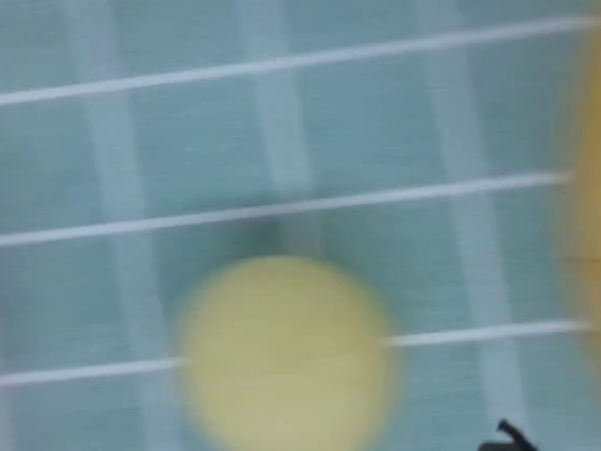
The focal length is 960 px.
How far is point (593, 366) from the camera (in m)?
0.255
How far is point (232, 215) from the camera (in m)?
0.264
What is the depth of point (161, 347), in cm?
26.5
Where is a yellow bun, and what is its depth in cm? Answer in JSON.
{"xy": [291, 395], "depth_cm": 22.7}
